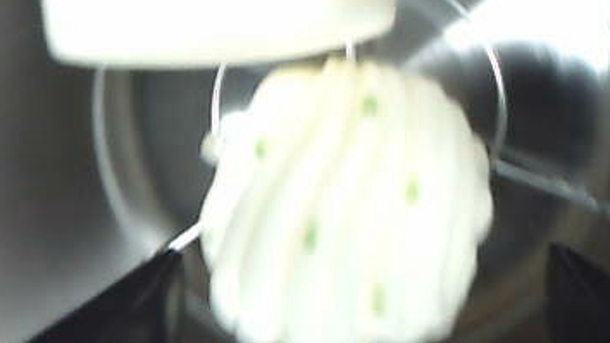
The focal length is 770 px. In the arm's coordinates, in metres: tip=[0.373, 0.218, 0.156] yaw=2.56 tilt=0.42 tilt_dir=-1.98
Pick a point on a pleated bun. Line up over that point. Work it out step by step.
Pleated bun: pixel (347, 214)
Spot straight below the gripper: (371, 268)
Error right in the image ≈ -0.003 m
Error up in the image ≈ 0.009 m
Image right, in the arm's axes = (cos(yaw), sin(yaw)) = (cos(2.56), sin(2.56)) = (-0.836, 0.549)
Image up, in the arm's axes = (-sin(yaw), cos(yaw)) = (-0.549, -0.836)
Move = error right × image right + error up × image up = -0.003 × (-0.836, 0.549) + 0.009 × (-0.549, -0.836) = (-0.002, -0.009) m
Goal = tip + move = (0.373, 0.218) + (-0.002, -0.009) = (0.371, 0.209) m
Length of the move = √((-0.002)² + (-0.009)²) = 0.009 m
Lined up before the move (within 0.02 m)? 0.009 < 0.02, so yes
